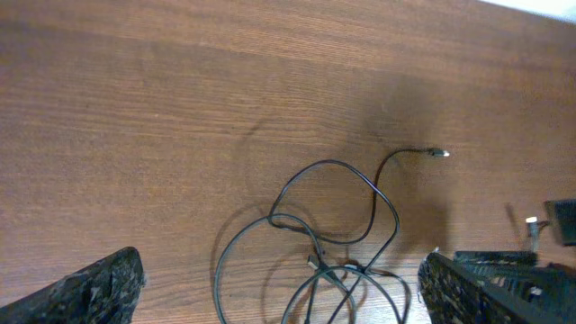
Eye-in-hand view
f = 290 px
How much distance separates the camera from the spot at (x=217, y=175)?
about 31.1 centimetres
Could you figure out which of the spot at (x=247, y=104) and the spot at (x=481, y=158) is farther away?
the spot at (x=481, y=158)
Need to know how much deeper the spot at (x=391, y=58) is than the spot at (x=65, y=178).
about 12.7 centimetres
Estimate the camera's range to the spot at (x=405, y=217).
about 37.1 centimetres
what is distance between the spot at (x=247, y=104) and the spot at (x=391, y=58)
about 21.3 centimetres
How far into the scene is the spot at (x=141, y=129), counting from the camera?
about 29.6 centimetres
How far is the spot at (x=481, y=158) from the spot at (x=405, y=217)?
about 16.1 centimetres
